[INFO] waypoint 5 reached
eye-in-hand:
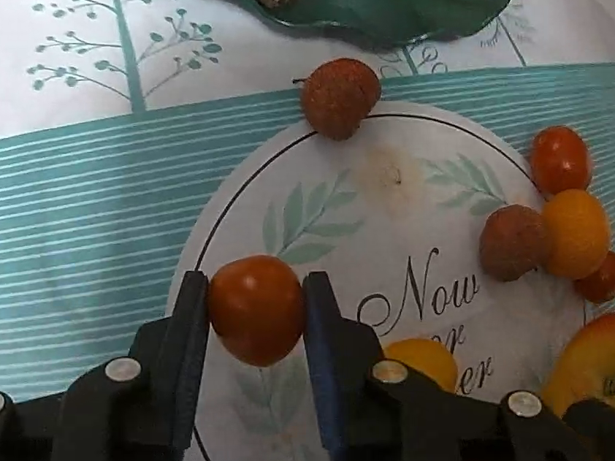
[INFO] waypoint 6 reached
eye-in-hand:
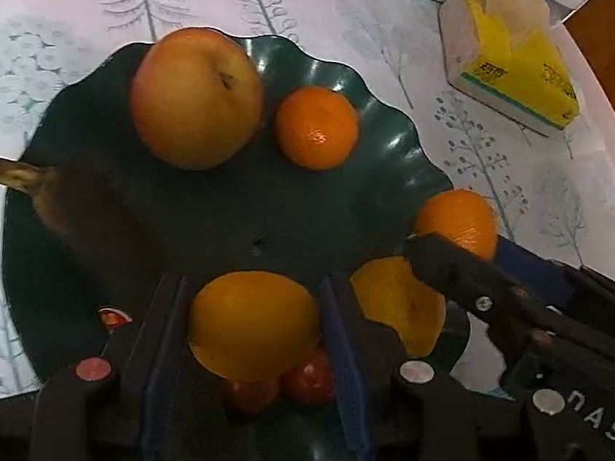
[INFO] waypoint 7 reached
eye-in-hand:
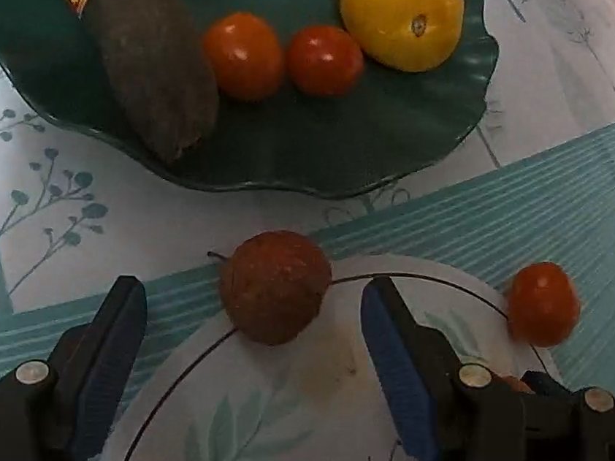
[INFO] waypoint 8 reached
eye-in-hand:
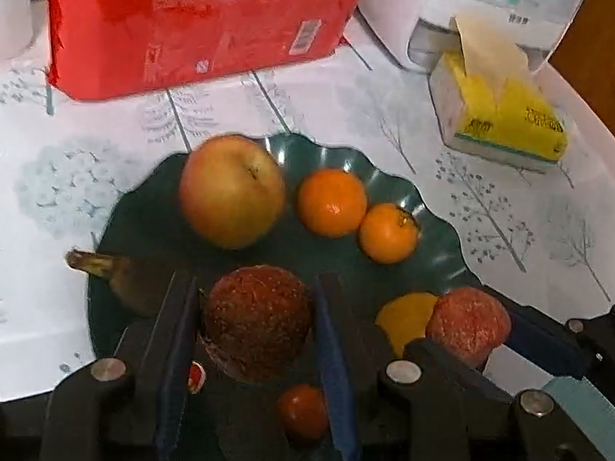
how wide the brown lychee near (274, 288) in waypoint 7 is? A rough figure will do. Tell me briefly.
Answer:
0.03 m or so.
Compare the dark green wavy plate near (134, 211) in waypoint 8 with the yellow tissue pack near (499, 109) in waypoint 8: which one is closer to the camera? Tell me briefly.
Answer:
Closer: the dark green wavy plate
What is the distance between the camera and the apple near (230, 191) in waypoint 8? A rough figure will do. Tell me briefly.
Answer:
About 0.24 m.
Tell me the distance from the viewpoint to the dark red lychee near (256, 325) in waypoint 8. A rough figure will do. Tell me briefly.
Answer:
The dark red lychee near (256, 325) in waypoint 8 sits about 0.10 m away.
